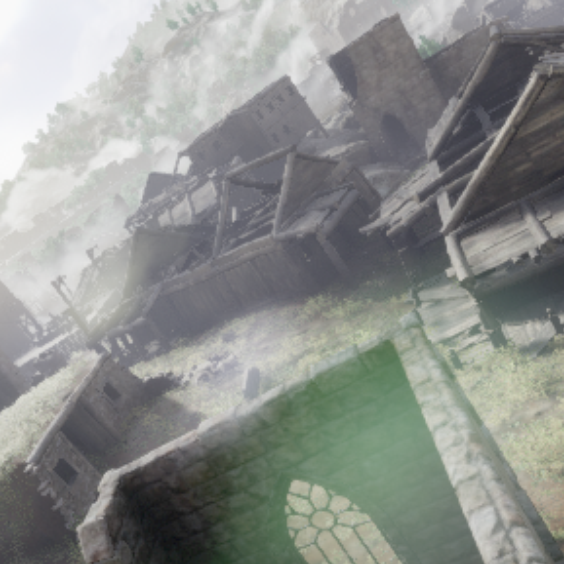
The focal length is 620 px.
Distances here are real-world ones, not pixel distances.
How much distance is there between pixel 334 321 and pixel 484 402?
10.7m

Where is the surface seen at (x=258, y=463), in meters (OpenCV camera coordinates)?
(-0.43, 3.05, 10.33)

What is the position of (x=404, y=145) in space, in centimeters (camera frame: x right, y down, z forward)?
(949, -1097, 5530)

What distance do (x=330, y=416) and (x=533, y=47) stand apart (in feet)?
66.7

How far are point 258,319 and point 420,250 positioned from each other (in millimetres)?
8268

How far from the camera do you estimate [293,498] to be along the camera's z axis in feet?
56.9

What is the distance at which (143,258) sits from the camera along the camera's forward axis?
1677 inches

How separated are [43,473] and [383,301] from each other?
53.2 feet

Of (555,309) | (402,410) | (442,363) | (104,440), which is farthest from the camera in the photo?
(104,440)

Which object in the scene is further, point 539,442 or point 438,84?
point 438,84

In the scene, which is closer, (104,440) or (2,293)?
(104,440)

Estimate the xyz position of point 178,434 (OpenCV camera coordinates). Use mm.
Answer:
(-3976, 5819, 23030)

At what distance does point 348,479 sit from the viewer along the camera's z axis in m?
10.4

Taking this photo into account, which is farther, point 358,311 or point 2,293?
point 2,293

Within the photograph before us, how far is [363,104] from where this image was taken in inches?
2071

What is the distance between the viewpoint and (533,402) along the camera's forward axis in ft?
57.1

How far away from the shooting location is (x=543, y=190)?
68.0 feet

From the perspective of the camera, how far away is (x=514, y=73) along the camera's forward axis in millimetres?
32821

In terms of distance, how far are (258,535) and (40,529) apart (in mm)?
11184

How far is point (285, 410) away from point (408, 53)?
151 feet

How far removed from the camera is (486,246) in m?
20.5

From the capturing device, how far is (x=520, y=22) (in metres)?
74.0

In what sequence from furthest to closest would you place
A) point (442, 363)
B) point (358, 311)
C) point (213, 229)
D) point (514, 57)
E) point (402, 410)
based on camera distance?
1. point (213, 229)
2. point (514, 57)
3. point (358, 311)
4. point (402, 410)
5. point (442, 363)
